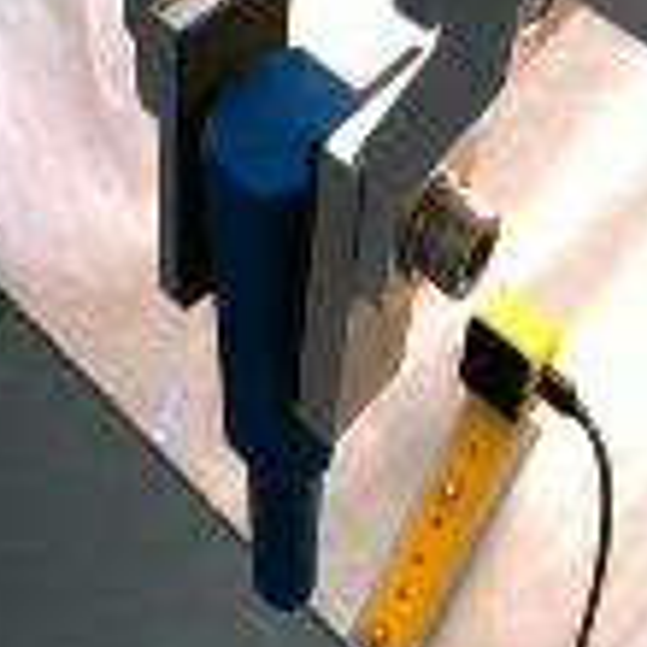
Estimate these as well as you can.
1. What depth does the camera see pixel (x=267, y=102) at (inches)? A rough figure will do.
The camera sees pixel (x=267, y=102) at a depth of 5 in.
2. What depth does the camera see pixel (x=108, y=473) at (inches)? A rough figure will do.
The camera sees pixel (x=108, y=473) at a depth of 23 in.
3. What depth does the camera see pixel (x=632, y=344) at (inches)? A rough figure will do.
The camera sees pixel (x=632, y=344) at a depth of 23 in.
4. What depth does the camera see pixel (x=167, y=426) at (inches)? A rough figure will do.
The camera sees pixel (x=167, y=426) at a depth of 27 in.
